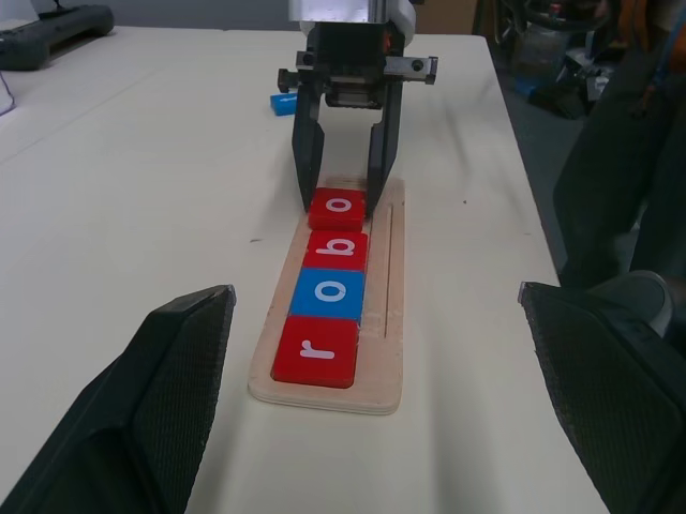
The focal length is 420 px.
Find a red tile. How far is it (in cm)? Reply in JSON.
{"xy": [317, 347], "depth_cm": 17.2}
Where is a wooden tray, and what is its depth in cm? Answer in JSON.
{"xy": [375, 393], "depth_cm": 16.6}
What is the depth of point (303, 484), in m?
0.144
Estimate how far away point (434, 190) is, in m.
0.287
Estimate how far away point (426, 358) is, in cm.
18.5
